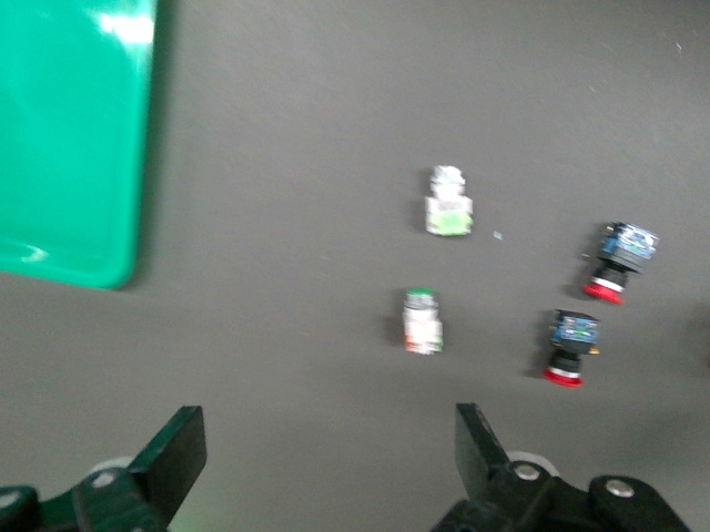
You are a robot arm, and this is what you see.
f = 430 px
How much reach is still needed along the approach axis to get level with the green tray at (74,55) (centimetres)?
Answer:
26.3 cm.
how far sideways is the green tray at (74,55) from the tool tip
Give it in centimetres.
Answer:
Left 26.0 cm.
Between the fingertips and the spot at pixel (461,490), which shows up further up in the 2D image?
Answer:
The fingertips.
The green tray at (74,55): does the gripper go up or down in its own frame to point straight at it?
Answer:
Up.
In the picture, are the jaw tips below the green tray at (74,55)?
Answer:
Yes.
